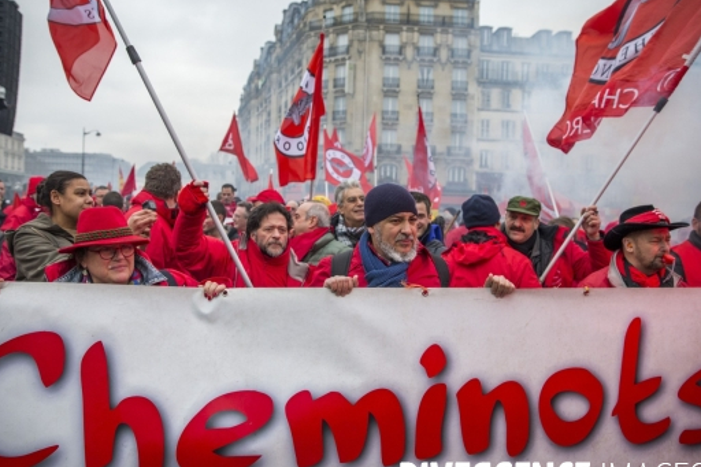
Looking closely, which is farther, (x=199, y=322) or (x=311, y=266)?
(x=311, y=266)

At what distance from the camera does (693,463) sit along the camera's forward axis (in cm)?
282

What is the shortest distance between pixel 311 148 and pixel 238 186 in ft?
228

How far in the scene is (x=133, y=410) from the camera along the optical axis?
2.57m

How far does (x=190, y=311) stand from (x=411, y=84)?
1856 inches

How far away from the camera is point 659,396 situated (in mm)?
2840

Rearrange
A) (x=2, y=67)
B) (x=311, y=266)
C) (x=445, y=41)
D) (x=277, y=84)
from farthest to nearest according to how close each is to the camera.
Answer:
(x=277, y=84)
(x=445, y=41)
(x=2, y=67)
(x=311, y=266)

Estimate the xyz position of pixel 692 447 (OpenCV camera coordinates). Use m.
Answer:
(1.51, 0.95, 2.83)

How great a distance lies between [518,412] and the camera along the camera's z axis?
107 inches

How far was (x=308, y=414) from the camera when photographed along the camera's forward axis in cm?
264

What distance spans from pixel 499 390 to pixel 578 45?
8.77ft

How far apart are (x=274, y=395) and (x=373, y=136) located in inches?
417

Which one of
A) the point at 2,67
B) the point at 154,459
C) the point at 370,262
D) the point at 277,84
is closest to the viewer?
the point at 154,459

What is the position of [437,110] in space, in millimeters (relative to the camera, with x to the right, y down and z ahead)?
(6618, -9385, 48383)

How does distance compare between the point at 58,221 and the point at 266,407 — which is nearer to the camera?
the point at 266,407

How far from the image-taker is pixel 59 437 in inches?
99.2

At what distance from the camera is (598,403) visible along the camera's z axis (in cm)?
279

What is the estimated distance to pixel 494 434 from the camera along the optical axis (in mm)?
2694

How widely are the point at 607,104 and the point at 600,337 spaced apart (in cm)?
156

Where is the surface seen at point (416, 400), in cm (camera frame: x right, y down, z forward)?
(28, 71, 269)

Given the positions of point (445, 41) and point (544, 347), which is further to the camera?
point (445, 41)

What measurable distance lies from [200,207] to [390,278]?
1.26 metres

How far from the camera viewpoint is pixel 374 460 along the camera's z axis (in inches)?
103
